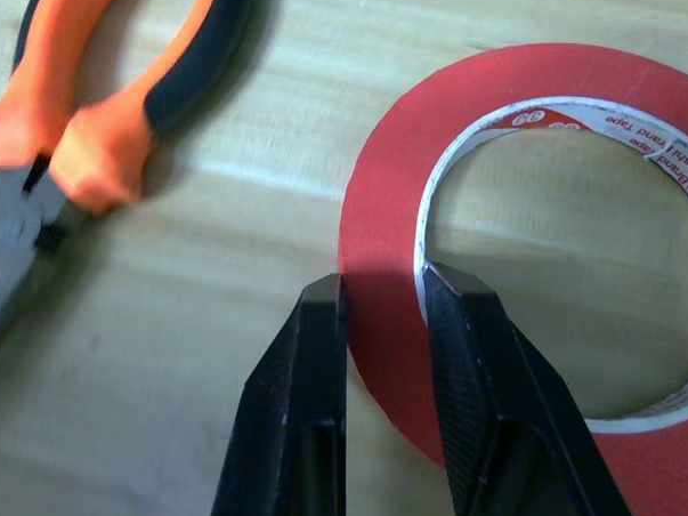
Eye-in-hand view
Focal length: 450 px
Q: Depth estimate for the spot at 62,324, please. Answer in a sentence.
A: The spot at 62,324 sits about 10.5 centimeters away.
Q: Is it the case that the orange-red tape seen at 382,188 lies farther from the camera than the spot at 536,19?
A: No
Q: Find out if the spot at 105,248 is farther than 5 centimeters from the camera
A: Yes
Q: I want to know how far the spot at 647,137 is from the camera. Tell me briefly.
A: 11.0 centimeters, roughly.
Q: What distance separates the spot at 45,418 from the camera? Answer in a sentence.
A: The depth is 10.0 centimeters.
